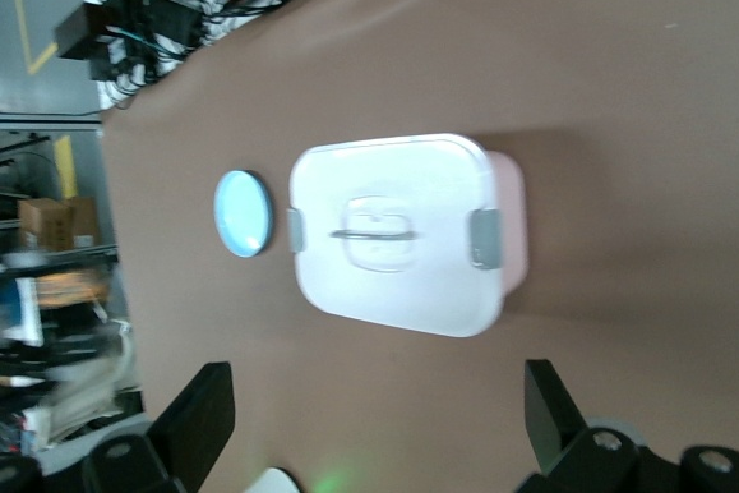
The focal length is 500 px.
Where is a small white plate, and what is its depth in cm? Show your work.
Location: (243, 206)
Opposite edges: (243, 171), (243, 257)
Size in pixels = 257 − 171 = 86 px
Real size ≈ 18.2 cm
Depth = focal length × real size / size in pixels = 500 × 18.2 / 86 = 105.8 cm
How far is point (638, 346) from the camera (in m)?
0.596
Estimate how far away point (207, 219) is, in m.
1.157
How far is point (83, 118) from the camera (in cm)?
147.0
